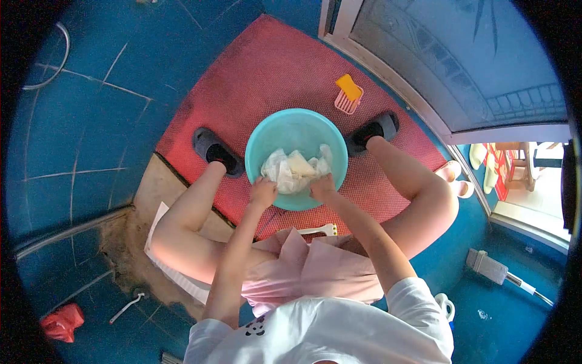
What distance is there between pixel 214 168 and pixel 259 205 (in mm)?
222

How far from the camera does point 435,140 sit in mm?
641

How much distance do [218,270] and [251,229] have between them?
137mm

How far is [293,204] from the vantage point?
0.591m

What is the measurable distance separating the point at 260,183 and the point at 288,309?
0.382 m

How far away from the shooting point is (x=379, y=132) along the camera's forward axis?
644 millimetres

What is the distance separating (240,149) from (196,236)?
0.398m

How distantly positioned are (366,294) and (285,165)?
46.3 centimetres

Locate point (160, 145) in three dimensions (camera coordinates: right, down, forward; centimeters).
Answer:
(-60.6, -19.0, 69.7)

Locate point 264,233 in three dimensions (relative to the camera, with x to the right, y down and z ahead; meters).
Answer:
(-0.110, 0.198, 0.756)

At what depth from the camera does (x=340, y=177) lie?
602mm

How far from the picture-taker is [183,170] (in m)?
0.711

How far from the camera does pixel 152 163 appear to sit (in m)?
0.708

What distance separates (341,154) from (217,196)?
49.8 centimetres

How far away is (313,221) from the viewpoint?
2.471 feet

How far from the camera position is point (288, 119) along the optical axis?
1.921 feet

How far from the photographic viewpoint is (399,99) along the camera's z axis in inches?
25.00

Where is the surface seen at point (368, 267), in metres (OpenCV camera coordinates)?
(0.189, 0.196, 0.393)
